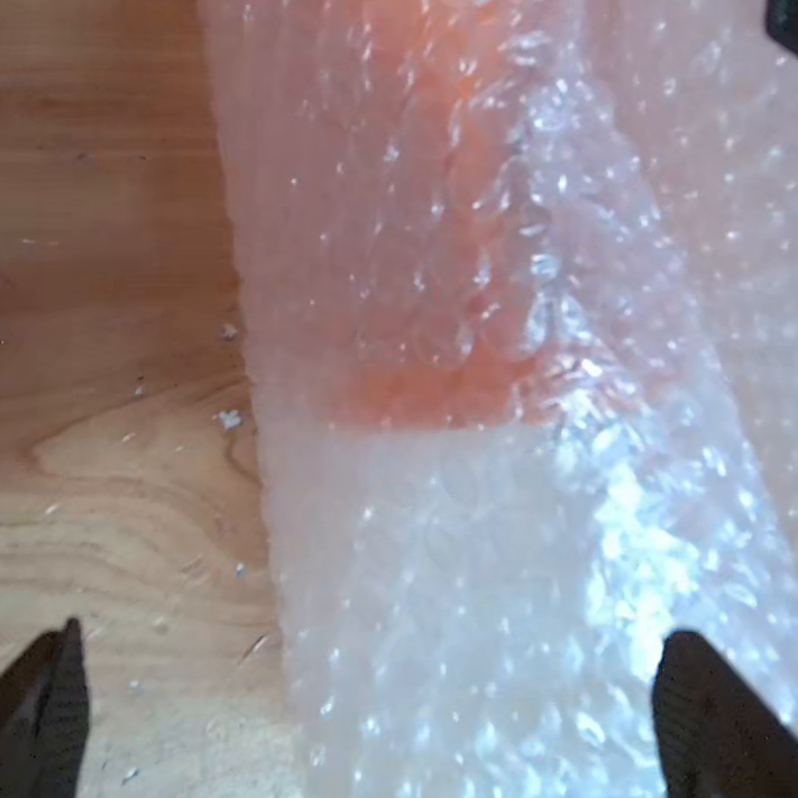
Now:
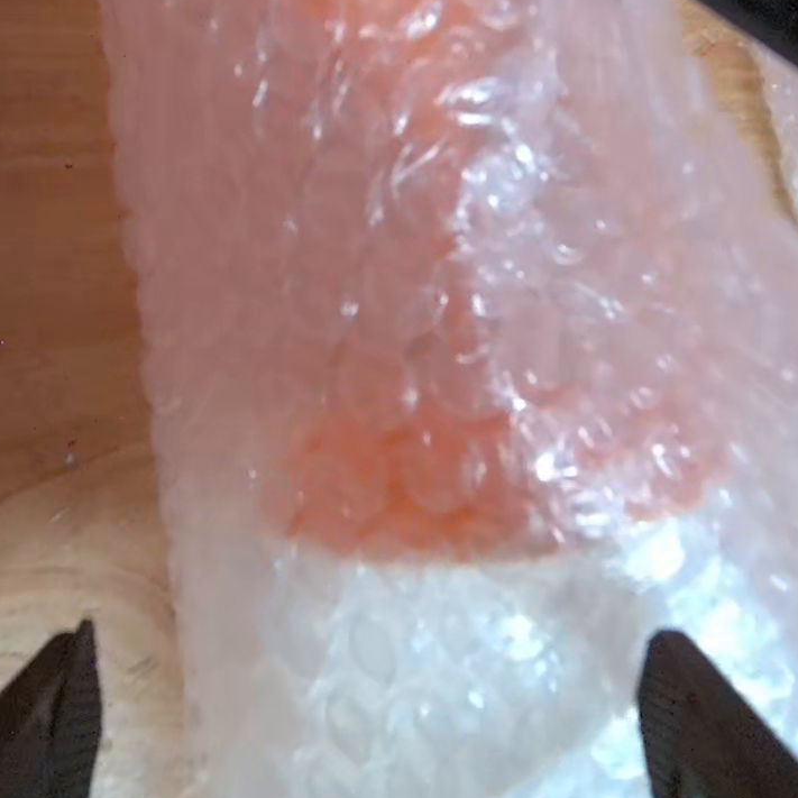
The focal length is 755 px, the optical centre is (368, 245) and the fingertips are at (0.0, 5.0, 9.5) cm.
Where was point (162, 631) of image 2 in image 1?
[210, 539]
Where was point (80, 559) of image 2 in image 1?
[144, 473]
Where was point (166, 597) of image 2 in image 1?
[213, 509]
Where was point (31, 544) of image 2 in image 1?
[107, 457]
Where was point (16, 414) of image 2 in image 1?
[96, 351]
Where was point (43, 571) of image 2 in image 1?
[115, 480]
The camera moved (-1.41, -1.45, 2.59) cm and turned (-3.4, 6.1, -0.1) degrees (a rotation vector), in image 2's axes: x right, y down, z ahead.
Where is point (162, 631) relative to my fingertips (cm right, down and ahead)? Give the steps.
Same point in image 1: (210, 539)
Lens distortion: small
With the camera's turn undone = (210, 539) rotated by (3.4, -6.1, 0.1) degrees = (128, 496)
Parallax in y = 496 - 631 = -135 px
Pixels from centre = 496 - 245 = 251 px
Depth = (focal length · move down - pixels from centre · move ahead) / parallax = (755 · (-1.45) - 251 · 2.59) / (-135) = (-1094.75 - 650.09) / (-135) = -1744.84 / (-135) = 12.9 cm
Right of the camera ≈ -3.5 cm
Down from the camera ≈ 6.2 cm
From the fingertips = (right, down, depth) - fingertips = (-3.5, 6.2, 12.9) - (0.0, 5.0, 9.5) = (-3.5, 1.2, 3.4) cm
Between the fingers? no
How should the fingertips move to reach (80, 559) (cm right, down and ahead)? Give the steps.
Same point in image 1: (144, 473)
Lens distortion: small
With the camera's turn undone = (144, 473) rotated by (3.4, -6.1, 0.1) degrees = (57, 432)
Parallax in y = 432 - 559 = -127 px
Pixels from centre = 432 - 245 = 187 px
Depth = (focal length · move down - pixels from centre · move ahead) / parallax = (755 · (-1.45) - 187 · 2.59) / (-127) = (-1094.75 - 484.33) / (-127) = -1579.08 / (-127) = 12.4 cm
Right of the camera ≈ -4.7 cm
Down from the camera ≈ 4.8 cm
From the fingertips = (right, down, depth) - fingertips = (-4.7, 4.8, 12.4) - (0.0, 5.0, 9.5) = (-4.7, -0.2, 2.9) cm
Between the fingers? no
